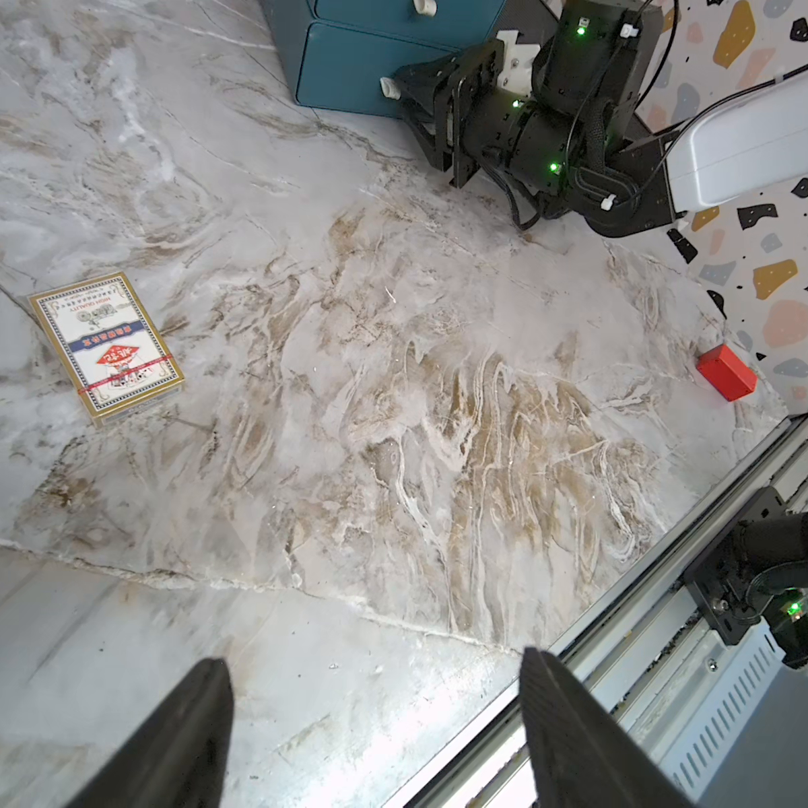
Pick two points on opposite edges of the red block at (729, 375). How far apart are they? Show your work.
Actual size ≈ 6.6 cm
Edge pixels: (707, 353), (748, 394)
Size in pixels = √((748 − 707)² + (394 − 353)²) = 58 px
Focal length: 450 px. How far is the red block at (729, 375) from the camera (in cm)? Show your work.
Distance from the camera = focal length × actual size ÷ size in pixels = 450 × 6.6 ÷ 58 = 51.2 cm
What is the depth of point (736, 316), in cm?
66.3
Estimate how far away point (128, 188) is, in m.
0.35
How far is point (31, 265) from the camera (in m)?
0.31
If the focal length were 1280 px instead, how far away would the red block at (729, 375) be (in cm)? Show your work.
Distance from the camera = focal length × actual size ÷ size in pixels = 1280 × 6.6 ÷ 58 = 145.7 cm
